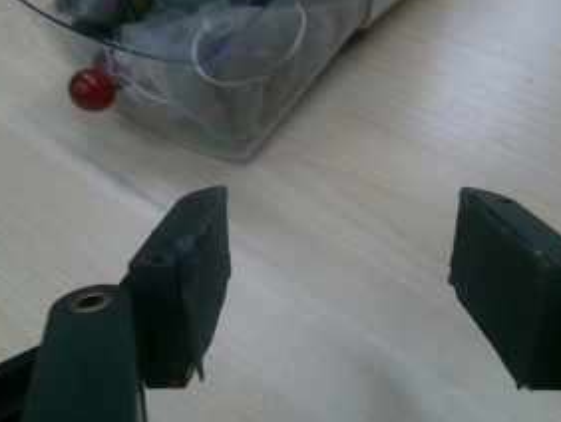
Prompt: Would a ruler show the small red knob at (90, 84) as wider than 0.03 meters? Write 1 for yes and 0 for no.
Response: 0

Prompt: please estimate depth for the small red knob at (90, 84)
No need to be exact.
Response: Roughly 0.17 meters.

